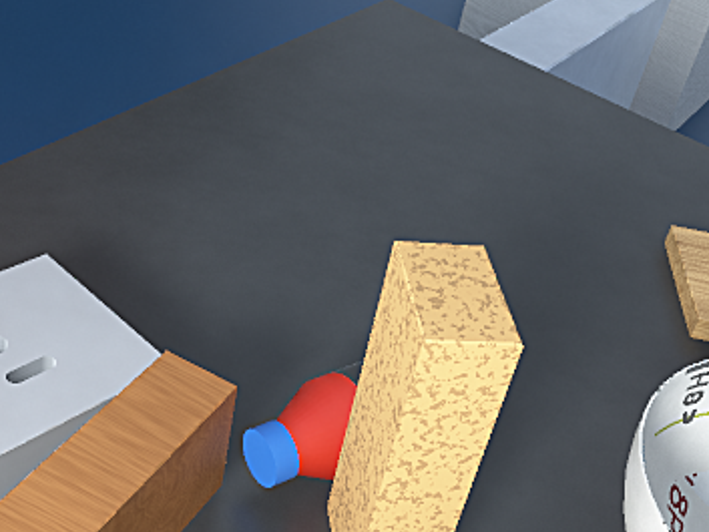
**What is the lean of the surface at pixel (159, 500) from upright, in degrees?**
About 0°

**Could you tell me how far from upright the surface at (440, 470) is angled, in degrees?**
About 0°

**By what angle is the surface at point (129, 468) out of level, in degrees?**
About 0°

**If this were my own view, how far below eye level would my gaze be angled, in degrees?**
About 37°

